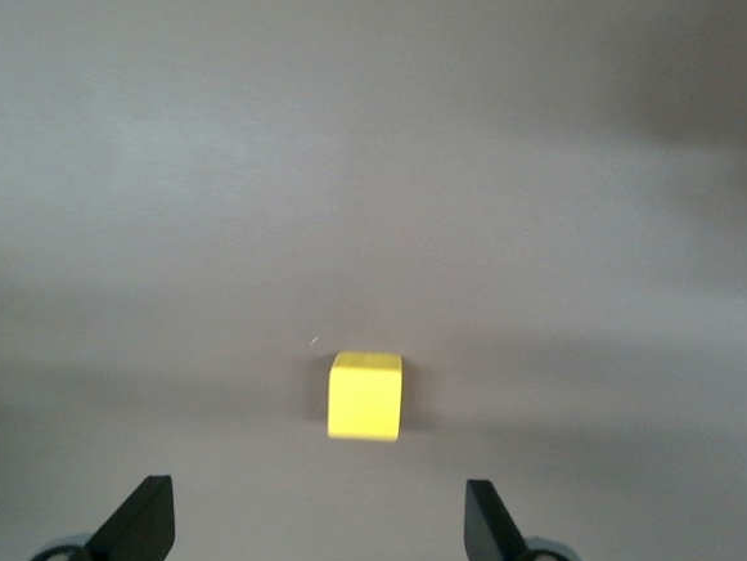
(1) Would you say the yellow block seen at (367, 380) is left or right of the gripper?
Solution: Right
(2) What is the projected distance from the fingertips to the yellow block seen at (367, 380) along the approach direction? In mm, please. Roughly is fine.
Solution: Approx. 176 mm
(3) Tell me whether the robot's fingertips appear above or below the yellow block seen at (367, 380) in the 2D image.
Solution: Below
